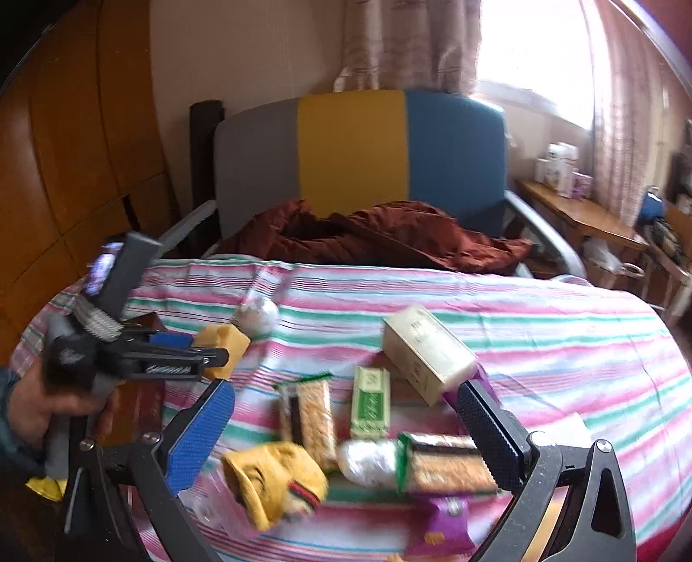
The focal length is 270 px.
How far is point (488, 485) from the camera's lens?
164 millimetres

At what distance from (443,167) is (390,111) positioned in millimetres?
264

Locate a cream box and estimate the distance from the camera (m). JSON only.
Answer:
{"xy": [428, 352], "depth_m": 0.246}

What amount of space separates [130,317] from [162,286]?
96 mm

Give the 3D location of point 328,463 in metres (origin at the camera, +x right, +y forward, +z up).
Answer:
(-0.014, 0.196, -0.135)

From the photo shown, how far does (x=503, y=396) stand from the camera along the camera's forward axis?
247 mm

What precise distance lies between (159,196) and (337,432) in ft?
4.88

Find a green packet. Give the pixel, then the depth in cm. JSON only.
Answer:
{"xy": [371, 402], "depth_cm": 22.9}

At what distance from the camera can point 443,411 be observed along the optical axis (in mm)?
245

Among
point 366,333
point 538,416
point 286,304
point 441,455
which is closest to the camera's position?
point 441,455

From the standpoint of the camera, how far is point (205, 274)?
1.524 ft

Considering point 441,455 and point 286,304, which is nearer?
point 441,455

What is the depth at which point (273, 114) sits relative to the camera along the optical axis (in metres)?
0.78

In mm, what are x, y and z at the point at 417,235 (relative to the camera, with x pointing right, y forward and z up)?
(146, 512, 137)

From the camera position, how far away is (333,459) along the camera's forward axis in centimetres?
19.7

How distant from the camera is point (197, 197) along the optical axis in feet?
3.36

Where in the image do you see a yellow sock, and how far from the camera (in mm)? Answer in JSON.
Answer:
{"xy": [277, 480], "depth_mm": 141}

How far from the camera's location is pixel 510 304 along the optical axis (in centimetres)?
35.5

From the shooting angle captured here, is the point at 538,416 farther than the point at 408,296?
No
